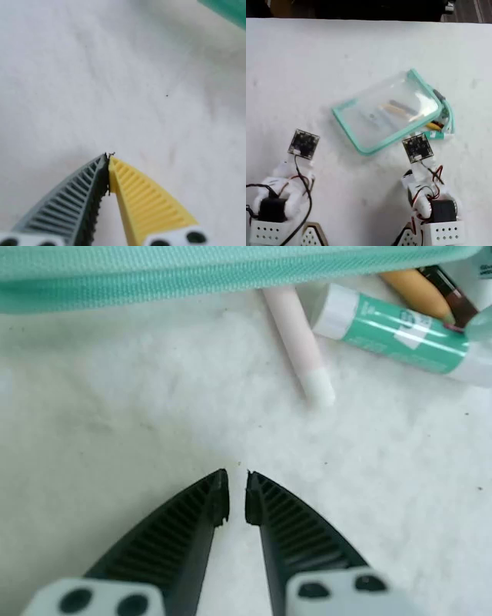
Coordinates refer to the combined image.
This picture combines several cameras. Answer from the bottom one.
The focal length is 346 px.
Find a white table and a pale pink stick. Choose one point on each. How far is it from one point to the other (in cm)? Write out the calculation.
White table: at (100, 423), depth: about 15.0 cm
Pale pink stick: at (296, 346), depth: about 16.0 cm
Offset in the image plane: about 9.3 cm
Depth offset = 16.0 - 15.0 = 1.0 cm
Distance = sqrt(offset in the image plane^2 + depth offset^2) = sqrt(9.3^2 + 1.0^2) = 9.4 cm
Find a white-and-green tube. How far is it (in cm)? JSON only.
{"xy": [393, 330], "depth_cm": 16.1}
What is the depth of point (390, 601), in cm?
7.3
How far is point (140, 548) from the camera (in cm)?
9.5
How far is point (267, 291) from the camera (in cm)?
16.0
